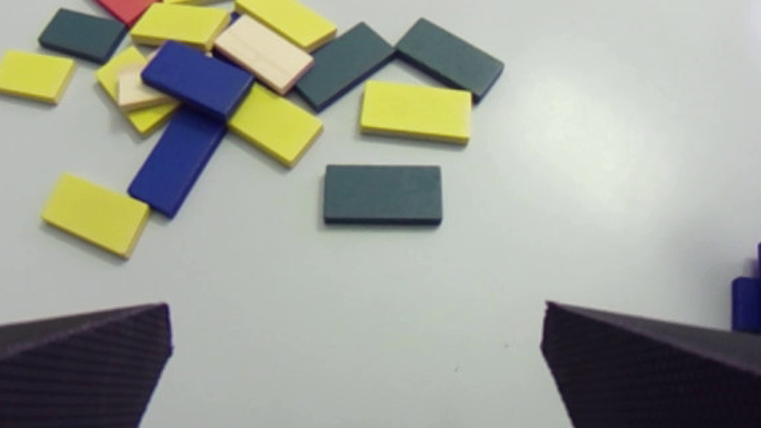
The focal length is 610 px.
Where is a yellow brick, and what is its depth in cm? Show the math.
Location: (405, 110)
Endpoints: (361, 105), (470, 118)
Size in pixels = √((470 - 361)² + (118 - 105)²) = 110 px
Real size ≈ 4.2 cm
Depth = focal length × real size / size in pixels = 610 × 4.2 / 110 = 23.3 cm
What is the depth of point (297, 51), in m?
0.24
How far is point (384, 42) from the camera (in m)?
0.24
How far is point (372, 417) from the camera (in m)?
0.18
